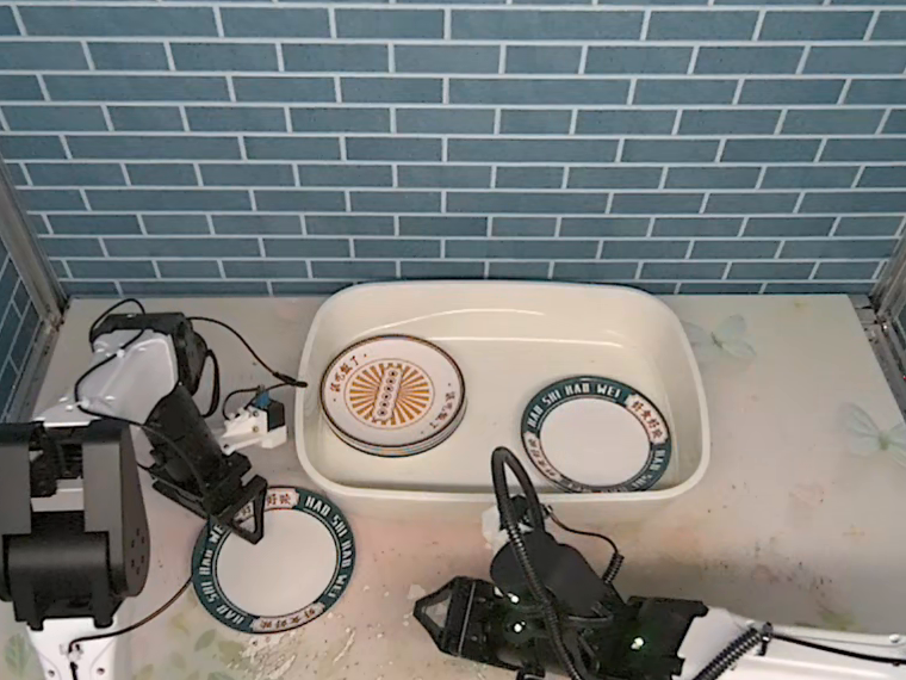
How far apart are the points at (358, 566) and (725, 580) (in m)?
0.405
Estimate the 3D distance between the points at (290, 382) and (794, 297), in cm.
77.1
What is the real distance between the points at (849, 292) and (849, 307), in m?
0.037
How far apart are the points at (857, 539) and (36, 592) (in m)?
0.866
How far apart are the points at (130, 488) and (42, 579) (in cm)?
8.3
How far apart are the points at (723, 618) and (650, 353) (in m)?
0.588
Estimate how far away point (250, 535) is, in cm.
92.7
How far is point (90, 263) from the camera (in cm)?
122.9
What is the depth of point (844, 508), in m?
1.040
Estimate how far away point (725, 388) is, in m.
1.164
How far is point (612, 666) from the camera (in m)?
0.626
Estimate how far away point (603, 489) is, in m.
1.016
